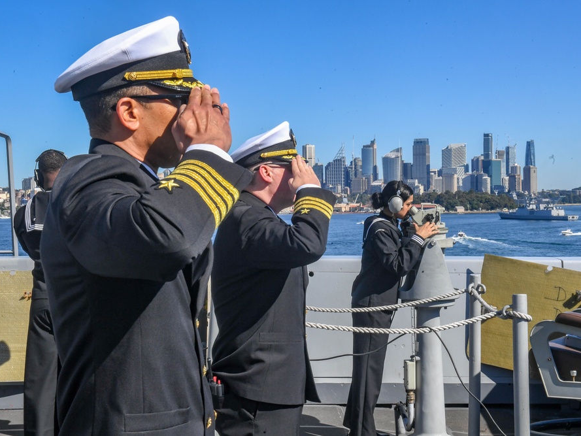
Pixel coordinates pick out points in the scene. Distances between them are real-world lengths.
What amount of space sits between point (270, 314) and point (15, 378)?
3501mm

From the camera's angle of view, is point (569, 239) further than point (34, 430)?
Yes

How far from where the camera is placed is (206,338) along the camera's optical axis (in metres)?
4.98

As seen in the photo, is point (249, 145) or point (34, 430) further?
point (34, 430)

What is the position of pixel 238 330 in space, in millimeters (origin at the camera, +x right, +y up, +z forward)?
(-226, -492, 2753)

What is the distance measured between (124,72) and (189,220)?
0.53 m

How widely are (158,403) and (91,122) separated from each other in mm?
739

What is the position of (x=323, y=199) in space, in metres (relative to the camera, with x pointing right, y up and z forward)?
(0.15, 0.08, 2.91)

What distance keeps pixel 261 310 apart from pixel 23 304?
335cm

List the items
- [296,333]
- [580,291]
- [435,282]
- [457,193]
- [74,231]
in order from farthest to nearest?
[457,193], [580,291], [435,282], [296,333], [74,231]

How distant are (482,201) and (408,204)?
4556cm

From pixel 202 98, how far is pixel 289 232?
4.00 ft

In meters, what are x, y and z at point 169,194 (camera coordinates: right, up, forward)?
(-0.26, 0.05, 1.33)

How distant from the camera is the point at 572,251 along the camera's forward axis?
4124 cm

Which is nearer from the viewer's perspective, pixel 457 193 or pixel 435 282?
pixel 435 282

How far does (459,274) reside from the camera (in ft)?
18.2

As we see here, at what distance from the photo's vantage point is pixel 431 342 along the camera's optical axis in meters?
3.83

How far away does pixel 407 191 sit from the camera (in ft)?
17.5

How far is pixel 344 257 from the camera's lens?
226 inches

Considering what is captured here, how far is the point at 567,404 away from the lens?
543cm

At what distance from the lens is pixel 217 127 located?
156cm

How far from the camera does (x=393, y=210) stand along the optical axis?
16.7 ft

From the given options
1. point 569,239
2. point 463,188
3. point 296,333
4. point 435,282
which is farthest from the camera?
point 463,188
